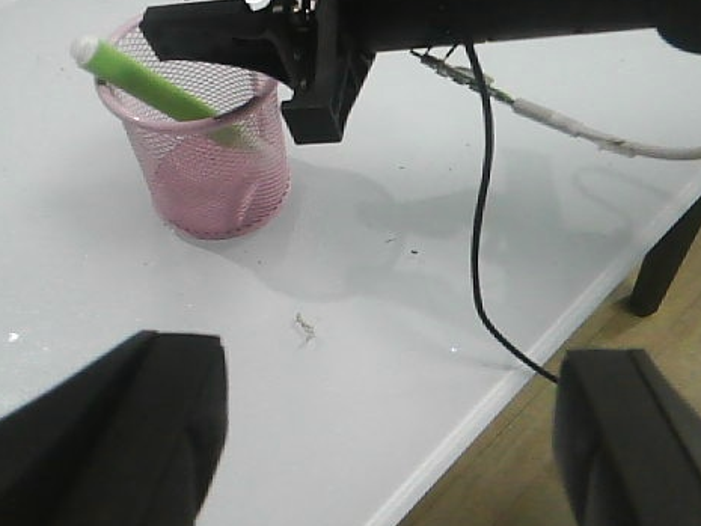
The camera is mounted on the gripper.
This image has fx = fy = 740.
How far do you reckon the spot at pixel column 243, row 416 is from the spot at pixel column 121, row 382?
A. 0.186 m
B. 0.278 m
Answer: B.
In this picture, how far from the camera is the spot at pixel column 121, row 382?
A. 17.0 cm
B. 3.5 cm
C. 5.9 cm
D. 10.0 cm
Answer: D.
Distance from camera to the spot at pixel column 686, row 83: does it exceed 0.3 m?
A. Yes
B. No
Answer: A.
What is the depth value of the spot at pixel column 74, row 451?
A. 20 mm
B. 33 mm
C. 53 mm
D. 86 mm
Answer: D.
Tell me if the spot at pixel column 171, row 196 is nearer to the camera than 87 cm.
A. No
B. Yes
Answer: B.
